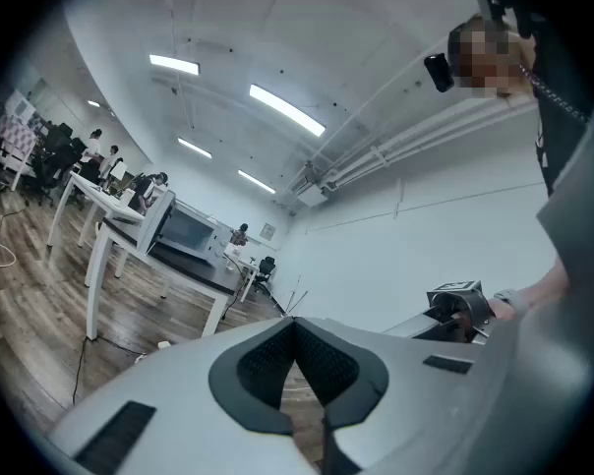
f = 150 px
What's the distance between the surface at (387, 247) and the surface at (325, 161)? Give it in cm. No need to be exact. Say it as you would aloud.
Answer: Two hundred thirty-eight centimetres.
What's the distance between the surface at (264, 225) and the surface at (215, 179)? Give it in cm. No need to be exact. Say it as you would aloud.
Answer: Two hundred thirty-one centimetres.
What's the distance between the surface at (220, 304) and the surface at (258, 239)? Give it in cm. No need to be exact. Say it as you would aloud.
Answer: Four hundred fifty-five centimetres.
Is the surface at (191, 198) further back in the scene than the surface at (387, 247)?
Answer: Yep.
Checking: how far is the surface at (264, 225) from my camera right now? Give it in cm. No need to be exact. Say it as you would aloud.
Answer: Five hundred twelve centimetres.
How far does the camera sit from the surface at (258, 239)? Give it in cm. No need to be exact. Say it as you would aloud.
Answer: Five hundred one centimetres.
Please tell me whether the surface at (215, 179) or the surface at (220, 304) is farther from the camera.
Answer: The surface at (215, 179).
